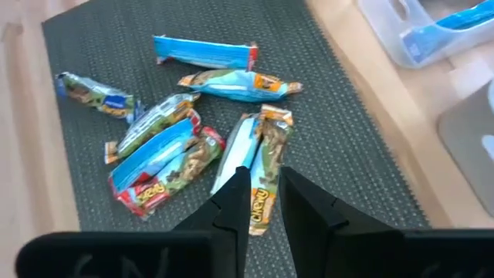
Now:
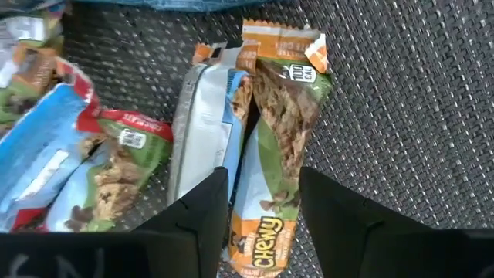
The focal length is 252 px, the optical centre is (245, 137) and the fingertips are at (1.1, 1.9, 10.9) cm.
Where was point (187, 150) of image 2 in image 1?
[232, 147]
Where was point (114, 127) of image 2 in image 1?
[205, 135]
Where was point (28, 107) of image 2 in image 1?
[167, 126]
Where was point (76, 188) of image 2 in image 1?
[176, 163]
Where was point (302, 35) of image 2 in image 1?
[283, 111]
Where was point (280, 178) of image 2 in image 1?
[269, 166]
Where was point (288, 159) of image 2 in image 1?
[273, 156]
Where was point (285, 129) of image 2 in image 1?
[273, 143]
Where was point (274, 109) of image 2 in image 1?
[270, 136]
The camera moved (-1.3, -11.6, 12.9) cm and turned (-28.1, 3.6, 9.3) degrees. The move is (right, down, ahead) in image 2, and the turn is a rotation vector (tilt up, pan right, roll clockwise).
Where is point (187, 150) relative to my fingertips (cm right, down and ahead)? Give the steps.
Same point in image 1: (232, 147)
Lens distortion: small
Corrected for the turn = (232, 147) rotated by (28.1, -3.6, -9.3) degrees = (205, 19)
Parallax in y = 19 - 150 = -131 px
Pixels from centre = 19 - 137 = -118 px
Depth = (focal length × move down - pixels from centre × move ahead) / parallax = (252 × (-11.6) - (-118) × 12.9) / (-131) = (-2923.2 - (-1522.2)) / (-131) = -1401 / (-131) = 10.7 cm
Right of the camera = (x - centre x) × depth / focal length = (187 - 245) × 10.7 / 252 = -2.5 cm
Down from the camera = (y - centre y) × depth / focal length = (150 - 137) × 10.7 / 252 = 0.6 cm
Offset = (right, down, depth) - fingertips = (-2.5, 0.6, 10.7) - (1.1, 1.9, 10.9) = (-3.6, -1.3, -0.2) cm
If I closed now, would that point be between the fingertips? maybe
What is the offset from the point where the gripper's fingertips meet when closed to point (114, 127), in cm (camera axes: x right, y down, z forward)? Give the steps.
Same point in image 1: (205, 135)
Lens distortion: small
Corrected for the turn = (205, 135) rotated by (28.1, -3.6, -9.3) degrees = (171, 9)
Parallax in y = 9 - 127 = -118 px
Pixels from centre = 9 - 137 = -128 px
Depth = (focal length × move down - pixels from centre × move ahead) / parallax = (252 × (-11.6) - (-128) × 12.9) / (-118) = (-2923.2 - (-1651.2)) / (-118) = -1272 / (-118) = 10.8 cm
Right of the camera = (x - centre x) × depth / focal length = (114 - 245) × 10.8 / 252 = -5.6 cm
Down from the camera = (y - centre y) × depth / focal length = (127 - 137) × 10.8 / 252 = -0.4 cm
Offset = (right, down, depth) - fingertips = (-5.6, -0.4, 10.8) - (1.1, 1.9, 10.9) = (-6.7, -2.3, -0.1) cm
If I closed now, would that point be between the fingertips? no
